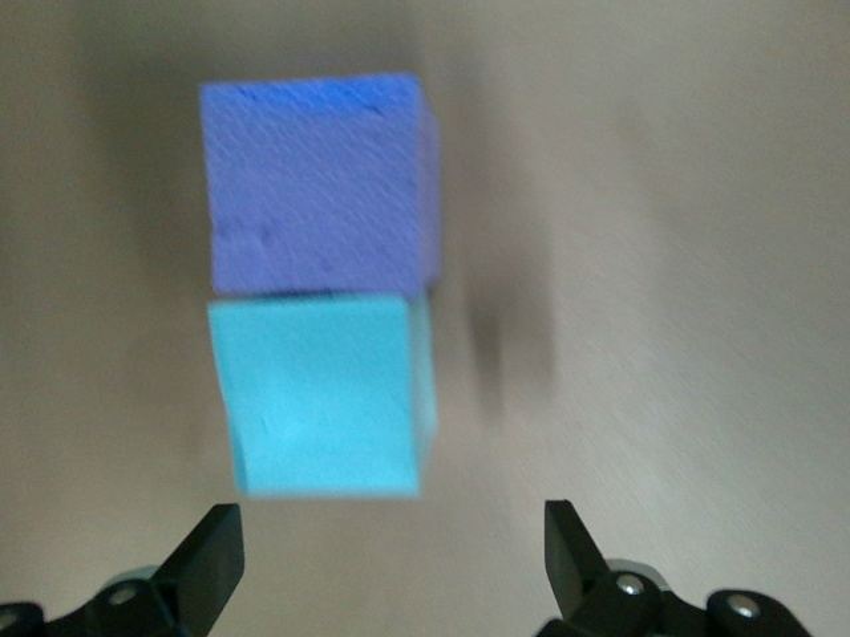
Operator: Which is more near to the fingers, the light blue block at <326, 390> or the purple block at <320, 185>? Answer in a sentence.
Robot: Of the purple block at <320, 185> and the light blue block at <326, 390>, the fingertips are closer to the light blue block.
